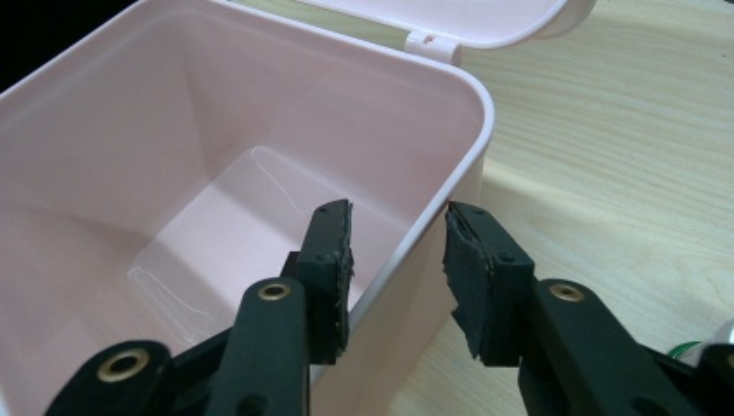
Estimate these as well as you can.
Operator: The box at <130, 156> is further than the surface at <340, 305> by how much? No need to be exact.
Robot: 7 inches
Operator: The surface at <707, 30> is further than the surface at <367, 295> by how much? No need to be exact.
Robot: 8 inches
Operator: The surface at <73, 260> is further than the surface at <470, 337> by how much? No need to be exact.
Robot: 6 inches
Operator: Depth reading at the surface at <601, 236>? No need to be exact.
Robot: 8 inches
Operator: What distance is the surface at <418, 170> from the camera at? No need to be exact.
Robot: 7 inches
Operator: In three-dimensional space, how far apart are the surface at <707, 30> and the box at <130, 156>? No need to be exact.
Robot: 16 inches
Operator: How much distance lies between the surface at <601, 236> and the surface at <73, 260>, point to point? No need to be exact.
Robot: 13 inches
